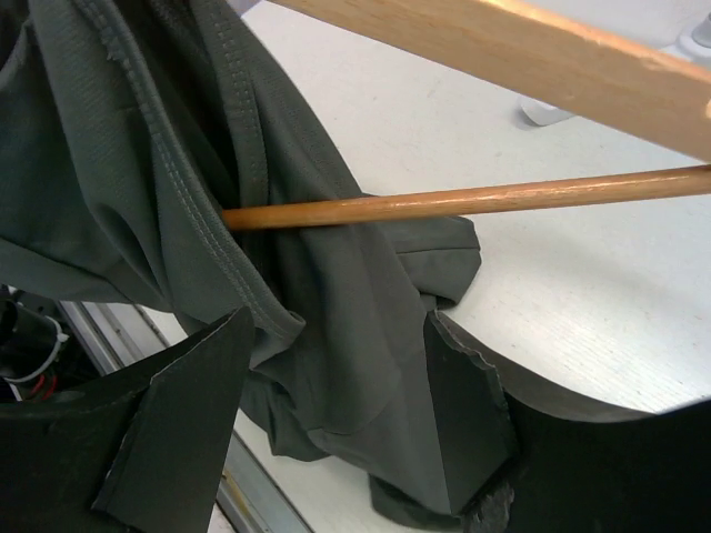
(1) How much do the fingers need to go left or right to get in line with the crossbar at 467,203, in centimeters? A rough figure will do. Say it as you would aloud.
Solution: Five centimetres to the right
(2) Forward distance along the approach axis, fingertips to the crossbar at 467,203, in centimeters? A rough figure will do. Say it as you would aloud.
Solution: Four centimetres
